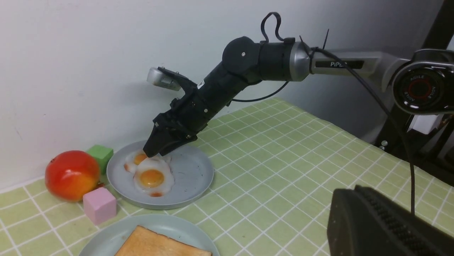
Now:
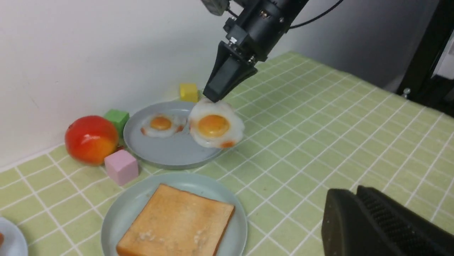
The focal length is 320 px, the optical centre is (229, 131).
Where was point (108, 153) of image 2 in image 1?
[88, 189]
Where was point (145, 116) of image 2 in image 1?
[130, 152]
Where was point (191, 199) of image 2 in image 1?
[168, 244]
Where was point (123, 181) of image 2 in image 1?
[100, 221]
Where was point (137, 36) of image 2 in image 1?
[129, 76]
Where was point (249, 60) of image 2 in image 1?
moved
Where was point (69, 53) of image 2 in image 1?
[60, 89]
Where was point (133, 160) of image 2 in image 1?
[112, 199]
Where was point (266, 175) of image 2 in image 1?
[245, 221]
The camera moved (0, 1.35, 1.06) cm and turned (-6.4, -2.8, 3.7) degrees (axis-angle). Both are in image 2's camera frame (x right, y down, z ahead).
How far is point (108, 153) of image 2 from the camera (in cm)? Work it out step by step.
In image 1: (88, 189)
Lens distortion: small
Without the rotation = (88, 189) rotated by (6.4, 2.8, -3.7) degrees = (111, 160)
Disparity in y = 160 - 153 = 7 px, too small to triangulate
Depth by eye ~ 50.2 cm
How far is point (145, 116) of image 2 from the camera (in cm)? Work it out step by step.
In image 1: (130, 152)
Lens distortion: small
Without the rotation = (130, 152) rotated by (6.4, 2.8, -3.7) degrees = (147, 122)
Disparity in y = 122 - 116 = 6 px, too small to triangulate
Depth by eye ~ 61.1 cm
